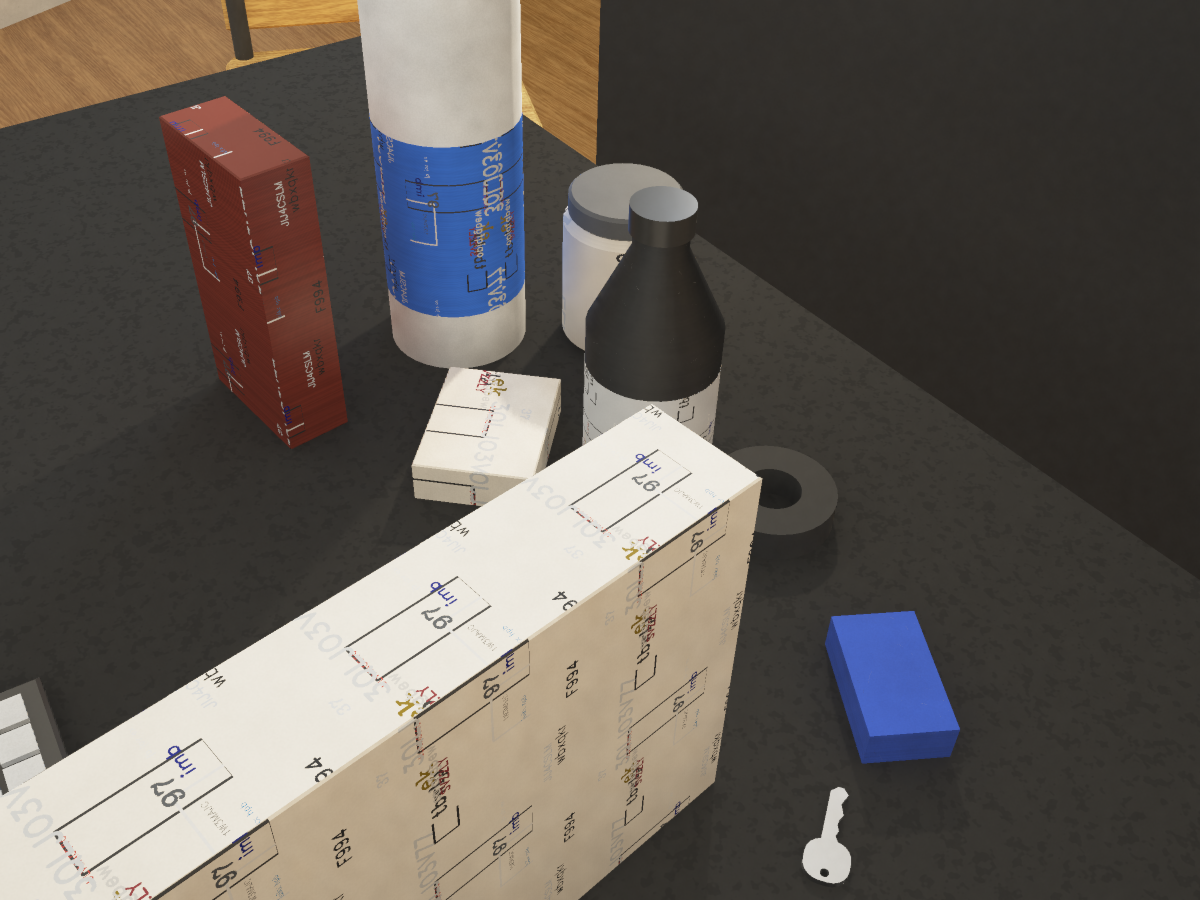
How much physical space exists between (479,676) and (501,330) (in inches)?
17.16

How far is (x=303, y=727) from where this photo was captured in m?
0.35

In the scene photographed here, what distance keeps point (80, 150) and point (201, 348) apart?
0.30m

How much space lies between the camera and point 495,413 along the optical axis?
71.0 cm

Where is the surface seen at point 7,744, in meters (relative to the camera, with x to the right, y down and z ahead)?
(-0.264, 0.131, 0.546)

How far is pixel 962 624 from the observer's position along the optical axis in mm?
635

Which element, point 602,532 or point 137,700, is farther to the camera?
point 137,700

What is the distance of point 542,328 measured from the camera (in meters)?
0.82

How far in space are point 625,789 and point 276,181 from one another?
1.130ft

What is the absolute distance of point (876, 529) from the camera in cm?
68.5

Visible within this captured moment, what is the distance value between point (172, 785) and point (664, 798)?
0.25m

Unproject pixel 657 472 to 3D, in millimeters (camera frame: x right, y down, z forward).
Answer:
(20, 8, 434)

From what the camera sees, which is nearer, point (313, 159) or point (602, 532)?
point (602, 532)

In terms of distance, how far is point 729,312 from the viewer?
83.6cm

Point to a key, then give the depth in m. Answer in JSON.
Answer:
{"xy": [828, 847], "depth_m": 0.534}

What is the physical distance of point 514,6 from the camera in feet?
2.15

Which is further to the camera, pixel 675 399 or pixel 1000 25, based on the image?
pixel 1000 25

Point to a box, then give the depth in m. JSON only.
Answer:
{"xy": [485, 435], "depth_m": 0.695}

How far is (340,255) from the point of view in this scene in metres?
0.88
